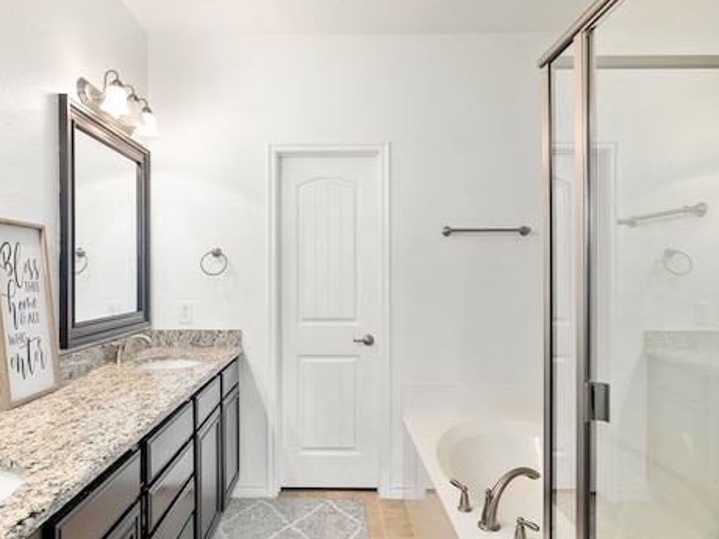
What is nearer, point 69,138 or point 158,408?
point 158,408

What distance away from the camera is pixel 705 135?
1.07 meters

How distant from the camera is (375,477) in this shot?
283 centimetres

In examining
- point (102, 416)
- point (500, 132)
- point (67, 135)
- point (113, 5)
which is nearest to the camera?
point (102, 416)

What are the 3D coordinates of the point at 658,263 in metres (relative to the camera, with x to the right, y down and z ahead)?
(0.72, -0.01, 1.21)

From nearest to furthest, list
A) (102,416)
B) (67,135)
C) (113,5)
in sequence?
1. (102,416)
2. (67,135)
3. (113,5)

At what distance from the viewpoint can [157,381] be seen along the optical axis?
5.86ft

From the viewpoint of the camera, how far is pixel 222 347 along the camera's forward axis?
273cm

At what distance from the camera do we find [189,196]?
275cm

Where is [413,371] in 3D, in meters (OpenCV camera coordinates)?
(0.31, 0.60, 2.81)

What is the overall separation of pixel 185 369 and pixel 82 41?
152cm

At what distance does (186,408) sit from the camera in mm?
1761

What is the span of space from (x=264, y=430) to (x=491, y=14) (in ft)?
8.71

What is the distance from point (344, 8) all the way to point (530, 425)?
96.5 inches

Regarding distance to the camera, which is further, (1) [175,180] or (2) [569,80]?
(1) [175,180]

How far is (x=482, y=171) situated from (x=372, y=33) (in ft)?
3.33

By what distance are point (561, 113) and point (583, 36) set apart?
0.22m

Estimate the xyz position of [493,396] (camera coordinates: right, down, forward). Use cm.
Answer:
(77, 74, 280)

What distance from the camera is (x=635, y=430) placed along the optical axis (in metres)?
1.26

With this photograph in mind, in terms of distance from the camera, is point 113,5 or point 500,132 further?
point 500,132

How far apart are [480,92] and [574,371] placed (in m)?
1.98

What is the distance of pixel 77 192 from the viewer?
6.53ft

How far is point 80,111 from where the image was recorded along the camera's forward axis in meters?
1.98
